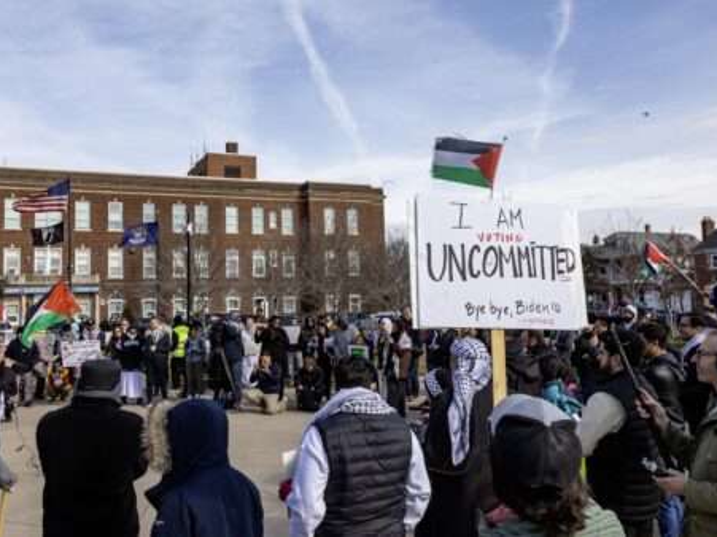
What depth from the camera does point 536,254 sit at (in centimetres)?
494

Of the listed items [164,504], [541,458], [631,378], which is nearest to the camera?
[541,458]

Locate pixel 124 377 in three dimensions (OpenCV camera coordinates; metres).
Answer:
(-5.07, 2.37, 15.65)

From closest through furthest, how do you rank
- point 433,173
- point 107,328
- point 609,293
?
point 433,173, point 107,328, point 609,293

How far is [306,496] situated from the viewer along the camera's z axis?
3.29m

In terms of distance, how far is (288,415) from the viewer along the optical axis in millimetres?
13700

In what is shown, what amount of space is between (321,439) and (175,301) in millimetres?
47591

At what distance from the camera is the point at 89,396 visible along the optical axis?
412 cm

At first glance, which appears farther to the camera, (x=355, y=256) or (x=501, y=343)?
(x=355, y=256)

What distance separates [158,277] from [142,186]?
739 cm

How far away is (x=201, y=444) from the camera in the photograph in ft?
9.98

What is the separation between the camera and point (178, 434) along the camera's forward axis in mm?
3052

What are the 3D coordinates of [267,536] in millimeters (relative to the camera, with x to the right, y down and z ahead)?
(-805, 2381, 6380)

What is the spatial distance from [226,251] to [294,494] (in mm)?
51056

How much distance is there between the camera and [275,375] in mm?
14127

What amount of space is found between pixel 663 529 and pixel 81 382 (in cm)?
380

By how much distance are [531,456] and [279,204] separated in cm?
5401

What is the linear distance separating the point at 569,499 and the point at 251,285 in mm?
51788

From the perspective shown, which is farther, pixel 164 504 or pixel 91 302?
pixel 91 302

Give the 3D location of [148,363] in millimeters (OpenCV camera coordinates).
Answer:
(-4644, 2094, 15934)

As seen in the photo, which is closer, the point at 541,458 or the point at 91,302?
the point at 541,458

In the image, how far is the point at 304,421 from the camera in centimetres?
1280

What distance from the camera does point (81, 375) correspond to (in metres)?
4.14
